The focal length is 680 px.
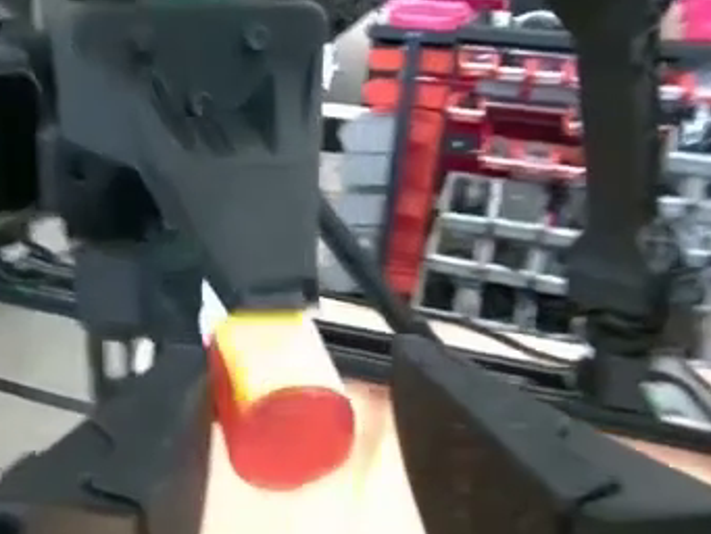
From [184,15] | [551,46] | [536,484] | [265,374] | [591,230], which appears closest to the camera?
[536,484]

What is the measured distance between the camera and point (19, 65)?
0.516 feet

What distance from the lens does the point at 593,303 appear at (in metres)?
0.574

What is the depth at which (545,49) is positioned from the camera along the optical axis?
2055mm

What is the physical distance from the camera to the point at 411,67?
232.8cm

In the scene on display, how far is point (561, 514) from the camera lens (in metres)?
0.065

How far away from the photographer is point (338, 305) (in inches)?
28.84

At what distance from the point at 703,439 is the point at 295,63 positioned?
1.778 feet

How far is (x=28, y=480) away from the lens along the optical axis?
5.9 centimetres

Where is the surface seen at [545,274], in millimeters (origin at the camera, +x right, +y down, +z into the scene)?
(550, 19, 2138)

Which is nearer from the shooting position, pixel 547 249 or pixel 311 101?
pixel 311 101

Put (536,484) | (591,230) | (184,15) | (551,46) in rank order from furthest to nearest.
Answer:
(551,46)
(591,230)
(184,15)
(536,484)

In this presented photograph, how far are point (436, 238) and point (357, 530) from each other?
1.847 metres

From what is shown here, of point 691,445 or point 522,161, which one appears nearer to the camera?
point 691,445

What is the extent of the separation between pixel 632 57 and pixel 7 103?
0.405m

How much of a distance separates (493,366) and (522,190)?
1.566m

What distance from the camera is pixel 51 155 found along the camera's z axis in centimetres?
16.3

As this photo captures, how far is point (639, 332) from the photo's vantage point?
1.881 ft

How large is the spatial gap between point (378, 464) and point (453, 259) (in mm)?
1757

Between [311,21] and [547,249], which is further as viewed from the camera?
[547,249]

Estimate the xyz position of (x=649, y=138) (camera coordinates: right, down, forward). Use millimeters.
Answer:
(197, -88, 498)

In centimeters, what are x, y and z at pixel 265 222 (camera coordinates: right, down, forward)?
(-1.6, -0.8, 11.7)
